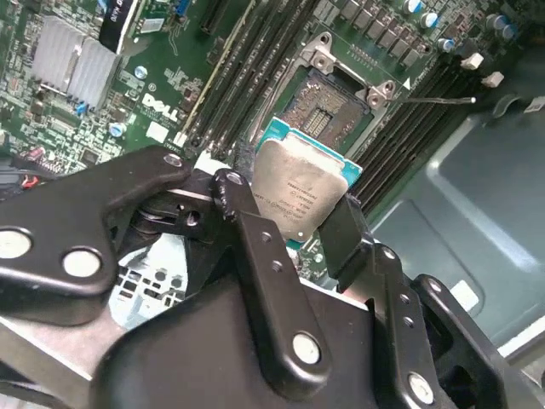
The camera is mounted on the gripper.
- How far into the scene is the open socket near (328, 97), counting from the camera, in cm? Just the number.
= 24
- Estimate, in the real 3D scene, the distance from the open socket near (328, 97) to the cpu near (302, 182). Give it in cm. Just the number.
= 12
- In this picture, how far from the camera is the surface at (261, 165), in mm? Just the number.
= 139
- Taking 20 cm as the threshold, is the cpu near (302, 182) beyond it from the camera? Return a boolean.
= False
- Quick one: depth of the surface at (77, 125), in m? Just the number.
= 0.24
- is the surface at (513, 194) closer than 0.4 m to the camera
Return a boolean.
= True
